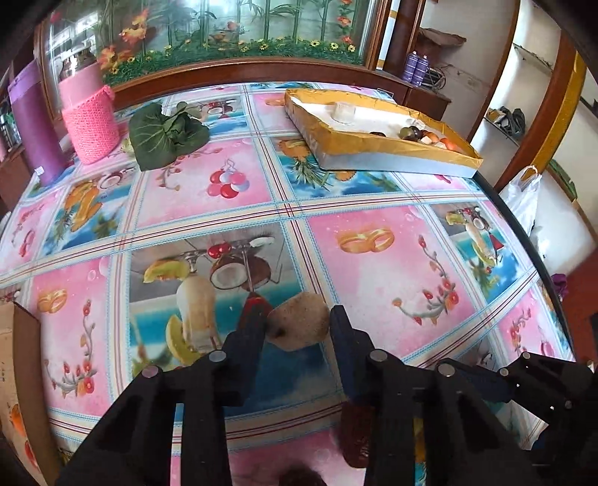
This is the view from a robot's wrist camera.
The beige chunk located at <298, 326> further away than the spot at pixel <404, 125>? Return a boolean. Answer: false
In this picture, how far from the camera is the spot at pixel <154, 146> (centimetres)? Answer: 20.1
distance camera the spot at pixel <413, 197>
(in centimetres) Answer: 22.7
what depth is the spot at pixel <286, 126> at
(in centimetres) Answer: 28.7
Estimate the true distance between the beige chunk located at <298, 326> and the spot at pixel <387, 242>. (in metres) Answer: 0.113
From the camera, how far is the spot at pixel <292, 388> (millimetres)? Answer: 114
